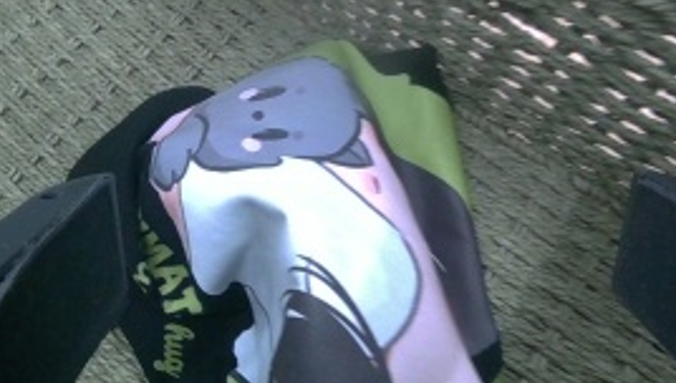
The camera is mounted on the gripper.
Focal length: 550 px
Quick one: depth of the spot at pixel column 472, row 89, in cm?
Seen from the camera, the spot at pixel column 472, row 89 lies at a depth of 21.8 centimetres.
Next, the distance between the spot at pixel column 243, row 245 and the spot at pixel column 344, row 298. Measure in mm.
The spot at pixel column 243, row 245 and the spot at pixel column 344, row 298 are 39 millimetres apart.
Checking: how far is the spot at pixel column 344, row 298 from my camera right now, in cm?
From the lens, the spot at pixel column 344, row 298 is about 11.9 centimetres away.
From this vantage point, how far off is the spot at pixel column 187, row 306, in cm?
From where the picture was taken, the spot at pixel column 187, row 306 is about 16.3 centimetres away.
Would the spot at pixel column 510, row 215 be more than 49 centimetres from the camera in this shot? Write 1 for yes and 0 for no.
0
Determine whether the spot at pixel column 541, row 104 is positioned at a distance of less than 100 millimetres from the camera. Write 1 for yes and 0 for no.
0
